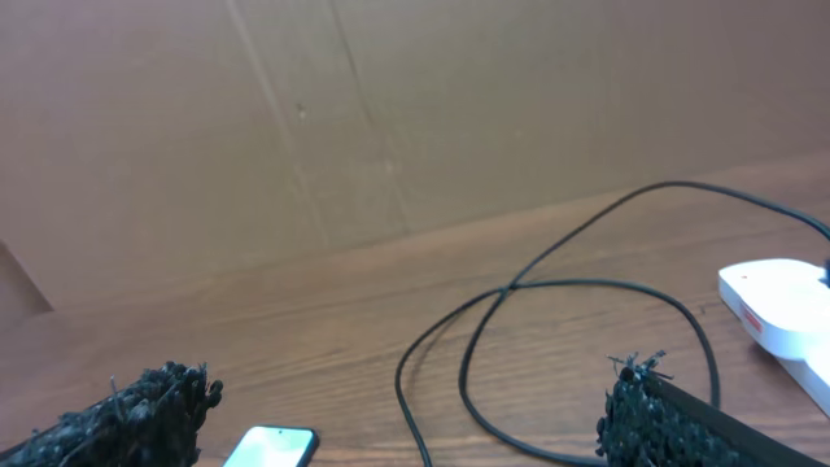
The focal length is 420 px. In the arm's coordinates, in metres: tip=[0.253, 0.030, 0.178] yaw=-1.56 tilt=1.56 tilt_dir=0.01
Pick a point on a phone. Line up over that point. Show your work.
Phone: pixel (274, 446)
Where the gripper would land: below the picture
Gap right in the picture ≈ -0.178 m
Gap up in the picture ≈ 0.166 m
Picture right, in the arm's axes = (cos(yaw), sin(yaw)) = (cos(-1.56), sin(-1.56)) = (0.011, -1.000)
Picture up, in the arm's axes = (-sin(yaw), cos(yaw)) = (1.000, 0.011)
Move = gap right · picture right + gap up · picture up = -0.178 · (0.011, -1.000) + 0.166 · (1.000, 0.011) = (0.164, 0.180) m
New position = tip + move = (0.253, 0.030) + (0.164, 0.180) = (0.417, 0.210) m
Distance to move = √(0.164² + 0.180²) = 0.244 m
Lined up before moving (within 0.02 m)? 0.244 ≥ 0.02, so no
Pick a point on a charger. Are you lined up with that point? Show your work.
Charger: pixel (778, 304)
Where the gripper would land: below the picture
Gap right in the picture ≈ 0.193 m
Gap up in the picture ≈ 0.143 m
Picture right, in the arm's axes = (cos(yaw), sin(yaw)) = (cos(-1.56), sin(-1.56)) = (0.011, -1.000)
Picture up, in the arm's axes = (-sin(yaw), cos(yaw)) = (1.000, 0.011)
Move = gap right · picture right + gap up · picture up = 0.193 · (0.011, -1.000) + 0.143 · (1.000, 0.011) = (0.145, -0.191) m
New position = tip + move = (0.253, 0.030) + (0.145, -0.191) = (0.398, -0.161) m
Distance to move = √(0.145² + (-0.191)²) = 0.240 m
Lined up (within 0.02 m)? 0.240 ≥ 0.02, so no
